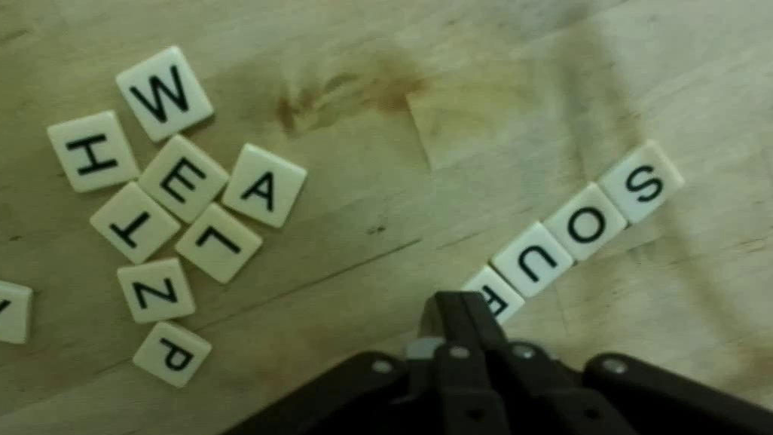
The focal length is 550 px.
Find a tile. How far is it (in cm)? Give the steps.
Pixel: (166, 96)
Endpoints: (134, 112), (195, 77)
Span in pixels = √((195 − 134)² + (112 − 77)²) = 70 px
Physical span ≈ 1.9 cm
Depth = focal length × physical span / span in pixels = 550 × 1.9 / 70 = 14.9 cm
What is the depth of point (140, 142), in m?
0.151
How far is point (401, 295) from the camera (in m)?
0.174
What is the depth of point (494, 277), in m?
0.170
